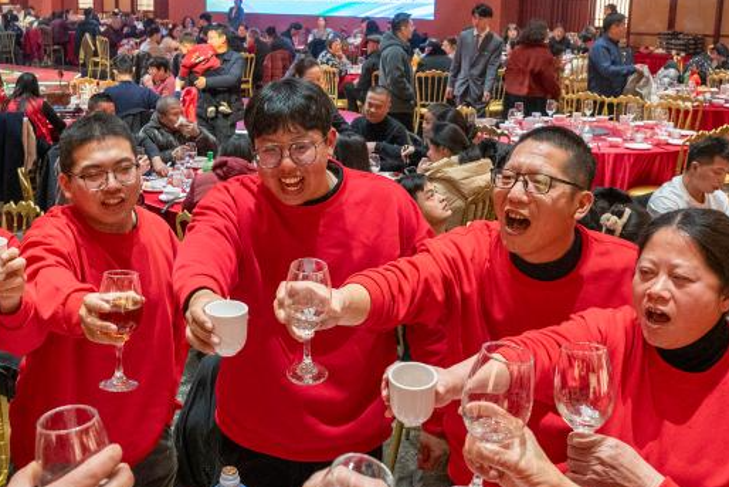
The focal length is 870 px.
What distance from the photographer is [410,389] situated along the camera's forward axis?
1.57 metres

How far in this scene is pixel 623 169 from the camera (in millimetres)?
6563

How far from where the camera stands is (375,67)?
26.8ft

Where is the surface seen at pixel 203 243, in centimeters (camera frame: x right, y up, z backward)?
(-40, 0, -210)

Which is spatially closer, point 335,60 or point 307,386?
point 307,386

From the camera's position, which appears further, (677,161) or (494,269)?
(677,161)

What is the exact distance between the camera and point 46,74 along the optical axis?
17.3 m

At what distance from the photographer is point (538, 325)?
2.15m

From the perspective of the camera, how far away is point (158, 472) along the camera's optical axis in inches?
88.1

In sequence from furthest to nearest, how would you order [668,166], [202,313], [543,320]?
[668,166] → [543,320] → [202,313]

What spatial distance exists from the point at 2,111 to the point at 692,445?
18.7 ft

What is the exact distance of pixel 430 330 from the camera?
93.1 inches

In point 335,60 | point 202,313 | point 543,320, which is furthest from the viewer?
point 335,60

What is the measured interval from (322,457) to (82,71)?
15751mm

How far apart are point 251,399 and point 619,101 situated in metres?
6.82

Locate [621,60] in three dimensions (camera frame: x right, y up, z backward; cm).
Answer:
(275, 200, -984)

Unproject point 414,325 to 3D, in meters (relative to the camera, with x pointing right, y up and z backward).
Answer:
(0.13, -0.22, -2.45)

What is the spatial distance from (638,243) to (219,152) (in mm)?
4438

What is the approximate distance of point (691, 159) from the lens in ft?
14.3

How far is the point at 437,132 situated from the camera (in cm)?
505

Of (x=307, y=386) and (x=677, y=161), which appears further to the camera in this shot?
(x=677, y=161)

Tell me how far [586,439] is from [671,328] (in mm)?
334

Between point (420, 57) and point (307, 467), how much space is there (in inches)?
397
